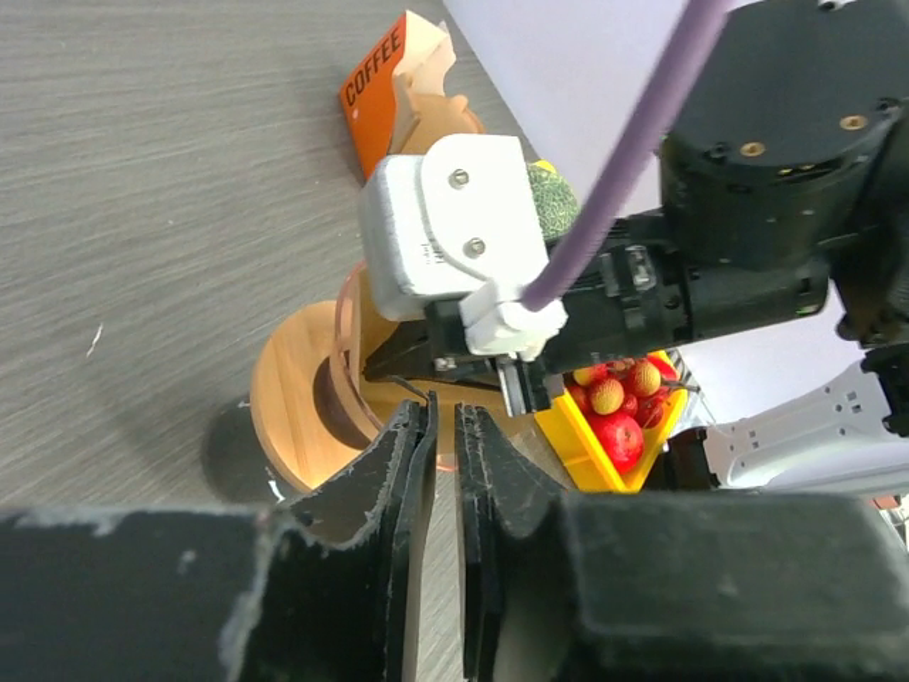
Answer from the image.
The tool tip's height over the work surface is 28.7 centimetres.
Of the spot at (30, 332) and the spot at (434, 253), the spot at (434, 253) is higher.
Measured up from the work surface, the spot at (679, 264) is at 32.4 centimetres.
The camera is 39.8 centimetres above the work surface.
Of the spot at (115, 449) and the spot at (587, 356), the spot at (587, 356) is higher.
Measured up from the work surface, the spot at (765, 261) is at 35.1 centimetres.
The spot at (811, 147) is 37.9 centimetres above the work surface.
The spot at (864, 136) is 38.8 centimetres above the work surface.
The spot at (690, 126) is 35.9 centimetres above the work surface.
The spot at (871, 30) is 39.8 centimetres above the work surface.
